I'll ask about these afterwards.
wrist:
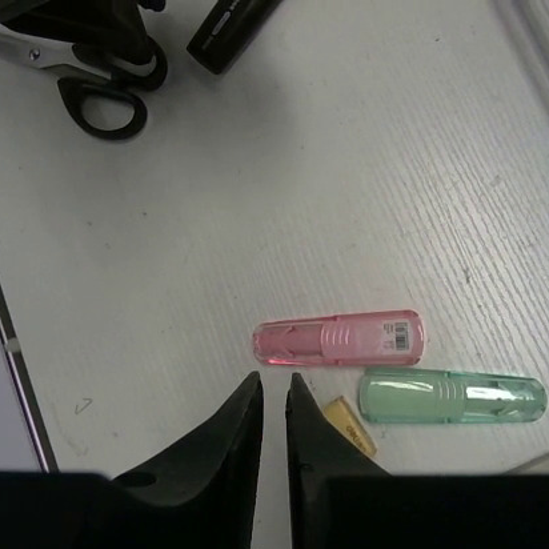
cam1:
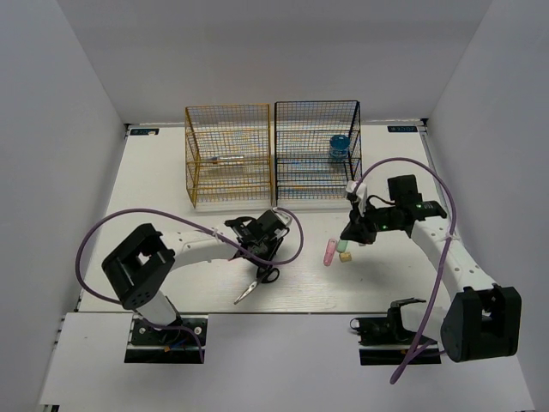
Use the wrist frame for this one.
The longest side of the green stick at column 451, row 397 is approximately 87 mm.
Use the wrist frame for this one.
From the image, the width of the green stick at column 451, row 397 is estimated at 24 mm.
